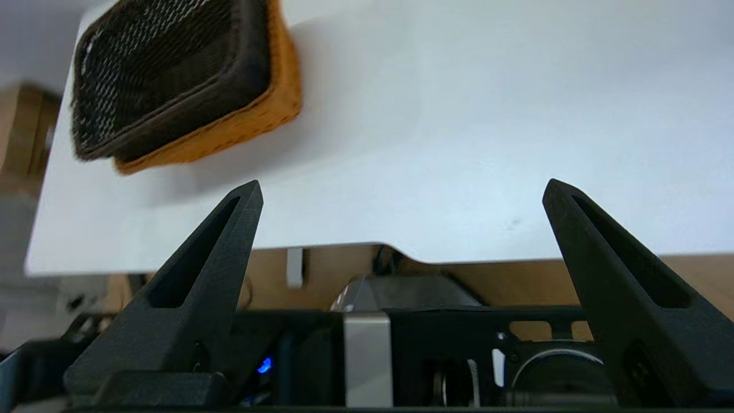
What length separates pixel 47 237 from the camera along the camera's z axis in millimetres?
880

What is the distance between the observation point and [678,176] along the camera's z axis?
375 mm

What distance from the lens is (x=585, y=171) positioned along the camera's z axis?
0.413m

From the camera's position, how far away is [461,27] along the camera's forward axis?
20.53 inches

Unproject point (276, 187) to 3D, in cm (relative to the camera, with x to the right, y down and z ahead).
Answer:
(-14.8, -3.1, 60.1)

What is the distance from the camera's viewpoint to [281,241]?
57.3 cm

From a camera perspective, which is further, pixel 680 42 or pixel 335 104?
pixel 335 104

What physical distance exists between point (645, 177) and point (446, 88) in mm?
258

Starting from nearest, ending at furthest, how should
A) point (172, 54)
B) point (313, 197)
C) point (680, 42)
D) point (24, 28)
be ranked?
1. point (680, 42)
2. point (313, 197)
3. point (172, 54)
4. point (24, 28)

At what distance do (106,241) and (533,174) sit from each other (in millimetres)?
826

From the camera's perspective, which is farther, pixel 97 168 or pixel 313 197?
pixel 97 168

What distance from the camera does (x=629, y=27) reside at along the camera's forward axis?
42.7cm

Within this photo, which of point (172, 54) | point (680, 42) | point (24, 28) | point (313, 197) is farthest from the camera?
point (24, 28)

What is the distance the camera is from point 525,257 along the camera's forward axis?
0.419 meters

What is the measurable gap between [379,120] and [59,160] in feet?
2.947

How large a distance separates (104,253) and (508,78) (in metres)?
0.831

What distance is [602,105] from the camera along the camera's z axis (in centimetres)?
42.1

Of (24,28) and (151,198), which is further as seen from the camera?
(24,28)

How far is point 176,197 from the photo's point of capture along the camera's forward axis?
2.316ft

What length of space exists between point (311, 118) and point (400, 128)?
0.160 meters

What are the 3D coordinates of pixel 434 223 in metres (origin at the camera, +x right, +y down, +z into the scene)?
(0.085, 0.022, 0.475)

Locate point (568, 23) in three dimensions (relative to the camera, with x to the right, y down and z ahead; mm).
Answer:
(250, -228, 458)

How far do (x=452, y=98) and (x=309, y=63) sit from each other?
0.876ft
